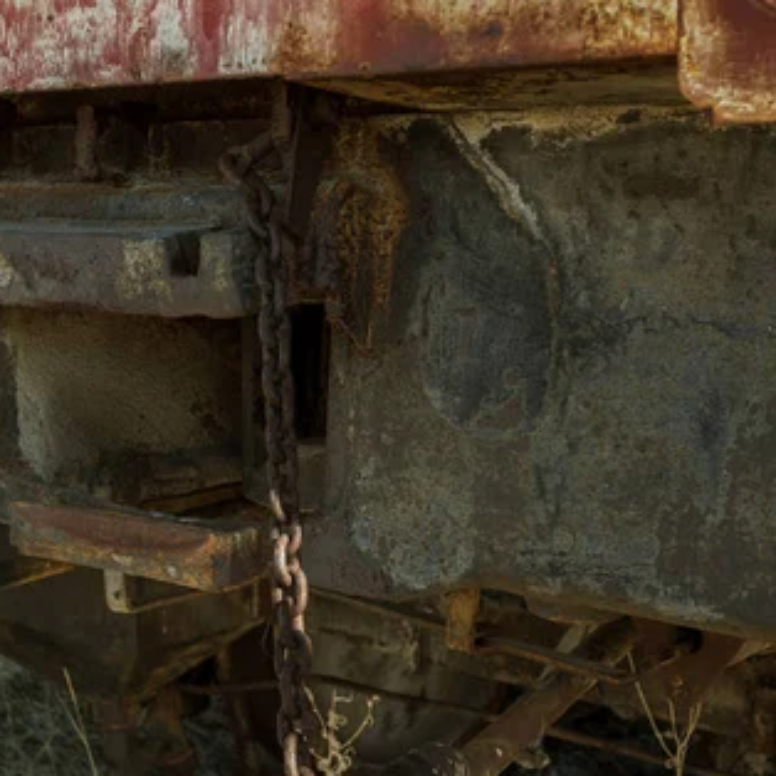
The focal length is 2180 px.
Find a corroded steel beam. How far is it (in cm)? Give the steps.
Pixel: (147, 544)
Endpoints: (11, 527), (265, 559)
Apparent size = sqrt((265 - 11)^2 + (559 - 527)^2) = 256 px
Actual size: about 25.0 cm
Distance from the camera = focal length * actual size / apparent size = 2180 * 25.0 / 256 = 212.9 cm
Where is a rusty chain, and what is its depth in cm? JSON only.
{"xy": [287, 557], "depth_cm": 192.3}
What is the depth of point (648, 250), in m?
1.92
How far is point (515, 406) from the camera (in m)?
2.01
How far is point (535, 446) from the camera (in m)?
2.00
